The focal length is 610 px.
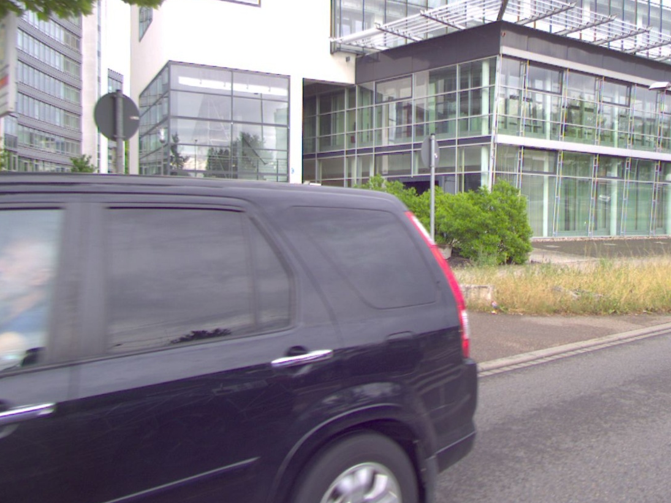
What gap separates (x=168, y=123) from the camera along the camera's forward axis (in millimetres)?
27217

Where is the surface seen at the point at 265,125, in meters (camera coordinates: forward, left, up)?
(31.96, 3.64, 6.37)

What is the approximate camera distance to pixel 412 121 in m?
28.3

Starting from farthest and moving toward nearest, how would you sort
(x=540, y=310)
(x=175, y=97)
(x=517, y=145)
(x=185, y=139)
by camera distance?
1. (x=185, y=139)
2. (x=175, y=97)
3. (x=517, y=145)
4. (x=540, y=310)

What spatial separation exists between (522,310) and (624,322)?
5.19 ft

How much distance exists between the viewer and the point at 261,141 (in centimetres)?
3234

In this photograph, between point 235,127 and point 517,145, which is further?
point 235,127

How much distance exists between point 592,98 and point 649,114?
5.98 metres

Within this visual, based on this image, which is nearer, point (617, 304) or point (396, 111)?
point (617, 304)

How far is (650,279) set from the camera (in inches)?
455

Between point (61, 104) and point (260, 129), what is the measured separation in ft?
193

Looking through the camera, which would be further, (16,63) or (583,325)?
(583,325)

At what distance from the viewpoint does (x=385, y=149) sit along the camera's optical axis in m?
29.7

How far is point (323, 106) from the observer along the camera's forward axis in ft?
122

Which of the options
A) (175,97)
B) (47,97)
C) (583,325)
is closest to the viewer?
(583,325)

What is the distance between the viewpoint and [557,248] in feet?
75.4

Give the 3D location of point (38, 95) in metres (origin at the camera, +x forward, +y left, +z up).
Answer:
(74.22, 35.40, 17.95)

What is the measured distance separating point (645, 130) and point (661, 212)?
572 cm

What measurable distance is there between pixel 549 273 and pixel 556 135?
1730 cm

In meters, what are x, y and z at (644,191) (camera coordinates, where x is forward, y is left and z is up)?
(32.43, -17.02, 3.18)

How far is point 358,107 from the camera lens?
31183mm

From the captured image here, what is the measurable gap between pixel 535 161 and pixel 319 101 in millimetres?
14653

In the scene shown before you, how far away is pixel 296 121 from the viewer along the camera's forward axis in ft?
97.9
